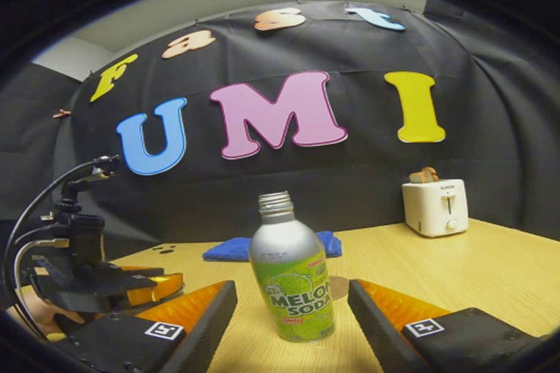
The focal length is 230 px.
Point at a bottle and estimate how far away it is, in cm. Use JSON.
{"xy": [292, 275], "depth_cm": 17.3}
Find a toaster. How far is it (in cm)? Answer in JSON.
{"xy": [436, 208], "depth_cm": 44.6}
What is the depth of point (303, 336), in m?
0.198
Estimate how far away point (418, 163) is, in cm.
61.1
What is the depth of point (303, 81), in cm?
59.6
